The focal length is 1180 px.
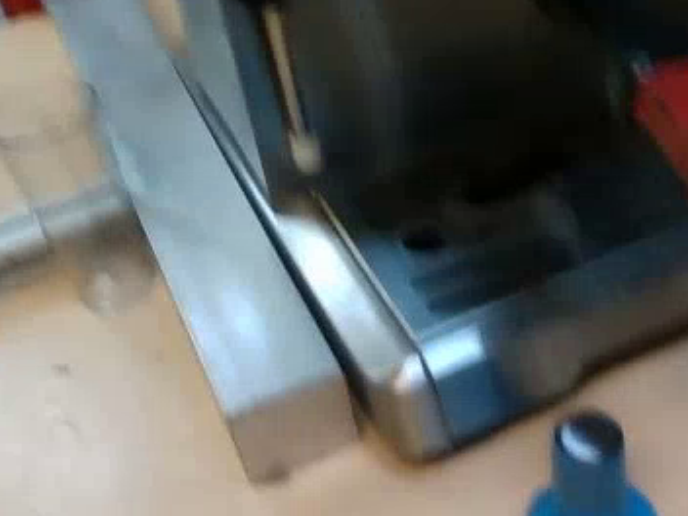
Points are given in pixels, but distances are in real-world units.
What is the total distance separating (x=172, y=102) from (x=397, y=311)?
0.216 metres

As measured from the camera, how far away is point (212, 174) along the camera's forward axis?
1.925 feet

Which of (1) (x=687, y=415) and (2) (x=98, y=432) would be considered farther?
(2) (x=98, y=432)

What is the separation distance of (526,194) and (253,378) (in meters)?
0.149

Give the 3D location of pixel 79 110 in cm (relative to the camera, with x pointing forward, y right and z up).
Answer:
(55.4, -12.3, 6.8)

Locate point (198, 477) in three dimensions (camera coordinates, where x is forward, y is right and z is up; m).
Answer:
(0.515, -0.064, -0.096)

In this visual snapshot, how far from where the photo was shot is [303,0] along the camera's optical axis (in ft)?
1.596

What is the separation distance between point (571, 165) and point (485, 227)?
0.055 metres

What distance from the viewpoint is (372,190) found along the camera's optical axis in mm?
547

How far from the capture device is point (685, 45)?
355 millimetres

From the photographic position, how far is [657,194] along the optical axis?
0.514m

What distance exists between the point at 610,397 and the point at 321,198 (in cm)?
15.8

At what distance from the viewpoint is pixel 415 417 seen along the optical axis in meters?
0.473

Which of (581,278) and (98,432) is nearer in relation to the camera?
(581,278)

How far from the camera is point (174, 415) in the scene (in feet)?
1.784

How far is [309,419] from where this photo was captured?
489mm

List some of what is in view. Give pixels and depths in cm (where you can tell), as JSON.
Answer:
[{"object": "blue tamper", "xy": [593, 505], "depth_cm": 42.0}, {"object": "metal block", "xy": [221, 290], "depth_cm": 52.4}, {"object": "clear measuring glass", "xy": [55, 171]}, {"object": "drip tray", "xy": [644, 268], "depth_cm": 48.6}, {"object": "espresso machine", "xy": [483, 55], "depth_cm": 54.2}]

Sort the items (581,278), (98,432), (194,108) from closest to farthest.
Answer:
(581,278)
(98,432)
(194,108)
